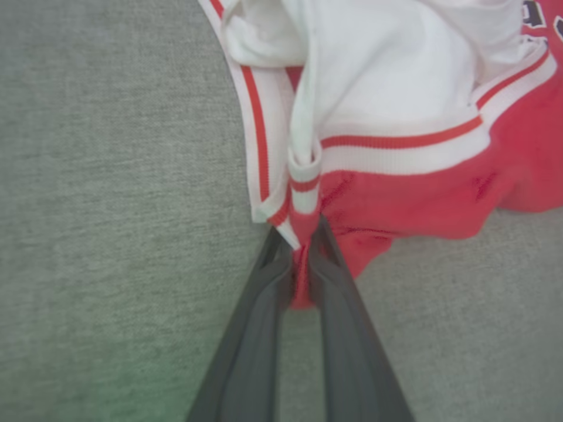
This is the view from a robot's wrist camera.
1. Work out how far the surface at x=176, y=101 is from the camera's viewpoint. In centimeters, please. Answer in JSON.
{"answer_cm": 11.3}
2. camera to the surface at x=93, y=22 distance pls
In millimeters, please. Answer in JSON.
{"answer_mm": 119}
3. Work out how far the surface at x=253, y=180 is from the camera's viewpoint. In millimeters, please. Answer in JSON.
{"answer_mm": 109}
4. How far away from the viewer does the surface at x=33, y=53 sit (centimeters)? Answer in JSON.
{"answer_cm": 11.4}
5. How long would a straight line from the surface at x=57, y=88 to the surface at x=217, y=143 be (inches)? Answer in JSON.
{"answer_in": 2.4}
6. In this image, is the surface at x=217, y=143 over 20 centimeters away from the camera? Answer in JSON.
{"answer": false}
